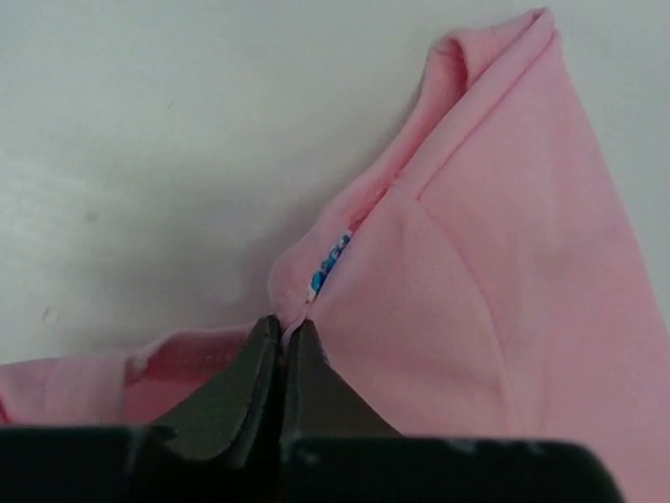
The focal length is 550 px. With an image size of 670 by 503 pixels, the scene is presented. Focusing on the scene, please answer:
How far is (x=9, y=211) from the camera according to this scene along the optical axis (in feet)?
0.48

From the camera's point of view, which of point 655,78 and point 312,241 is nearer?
point 312,241

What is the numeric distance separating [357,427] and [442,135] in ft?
0.41

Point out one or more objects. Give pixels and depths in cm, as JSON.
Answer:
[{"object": "pink cloth", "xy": [523, 275], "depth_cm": 19.2}]

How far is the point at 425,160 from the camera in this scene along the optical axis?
179mm

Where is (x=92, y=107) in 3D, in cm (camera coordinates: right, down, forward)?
(-6.8, -4.0, 15.2)

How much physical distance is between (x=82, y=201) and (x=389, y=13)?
113 millimetres

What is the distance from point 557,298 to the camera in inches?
7.77

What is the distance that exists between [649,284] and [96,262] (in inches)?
7.81

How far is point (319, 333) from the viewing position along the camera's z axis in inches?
6.69

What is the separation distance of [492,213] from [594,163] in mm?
49

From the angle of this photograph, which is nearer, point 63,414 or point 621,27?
point 63,414

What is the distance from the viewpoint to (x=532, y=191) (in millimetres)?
192

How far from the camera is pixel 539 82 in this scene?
0.19 m

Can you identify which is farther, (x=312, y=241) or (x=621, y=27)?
(x=621, y=27)

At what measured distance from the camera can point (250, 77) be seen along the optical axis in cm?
16.6

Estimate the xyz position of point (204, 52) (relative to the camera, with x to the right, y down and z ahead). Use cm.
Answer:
(-3.9, -5.9, 16.2)

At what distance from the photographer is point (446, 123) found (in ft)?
0.59
